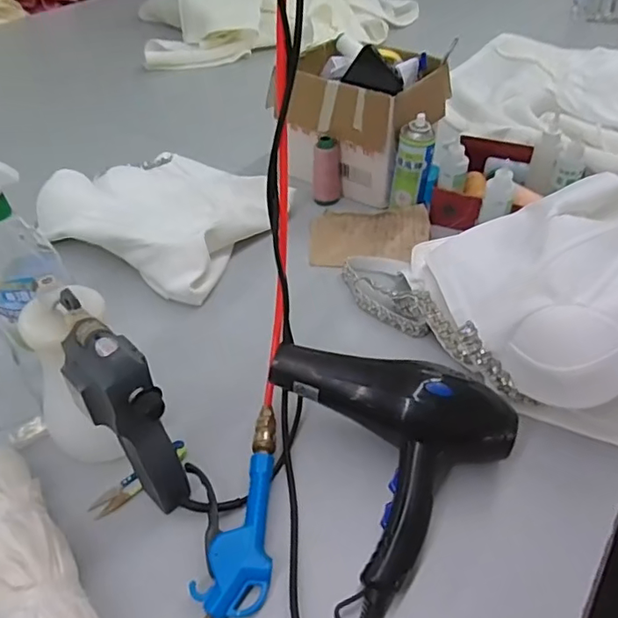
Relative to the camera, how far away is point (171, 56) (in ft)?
4.462

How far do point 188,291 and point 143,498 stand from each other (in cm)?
27.3

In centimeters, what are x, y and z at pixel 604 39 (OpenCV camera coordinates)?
(87.9, -80.1, 161.8)

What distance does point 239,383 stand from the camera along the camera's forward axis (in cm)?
66.7

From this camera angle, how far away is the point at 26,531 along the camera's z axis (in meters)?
0.440

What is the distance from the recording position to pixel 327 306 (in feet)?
2.418

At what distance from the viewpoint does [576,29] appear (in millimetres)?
1632

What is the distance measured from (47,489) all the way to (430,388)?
38.5cm

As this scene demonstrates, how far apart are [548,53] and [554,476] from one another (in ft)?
3.542

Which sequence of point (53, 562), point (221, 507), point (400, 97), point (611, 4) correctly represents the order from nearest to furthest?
point (53, 562) < point (221, 507) < point (400, 97) < point (611, 4)

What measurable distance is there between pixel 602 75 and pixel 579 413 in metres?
0.861

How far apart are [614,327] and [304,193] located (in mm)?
547

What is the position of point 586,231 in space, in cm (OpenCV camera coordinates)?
(29.2, -8.2, 57.1)

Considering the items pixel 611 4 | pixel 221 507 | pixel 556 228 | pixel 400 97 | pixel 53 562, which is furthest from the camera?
pixel 611 4

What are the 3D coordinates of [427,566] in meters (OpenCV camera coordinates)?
(0.104, 0.225, 0.475)

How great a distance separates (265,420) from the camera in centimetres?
55.3

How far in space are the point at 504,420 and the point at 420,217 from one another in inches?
15.90

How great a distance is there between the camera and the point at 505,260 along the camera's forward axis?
601 millimetres

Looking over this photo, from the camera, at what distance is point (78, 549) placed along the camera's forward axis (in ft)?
1.620

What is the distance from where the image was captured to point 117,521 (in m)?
0.510

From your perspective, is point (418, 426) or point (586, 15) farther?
point (586, 15)

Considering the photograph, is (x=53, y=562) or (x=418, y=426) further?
(x=418, y=426)

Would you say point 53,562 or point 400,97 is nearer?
point 53,562
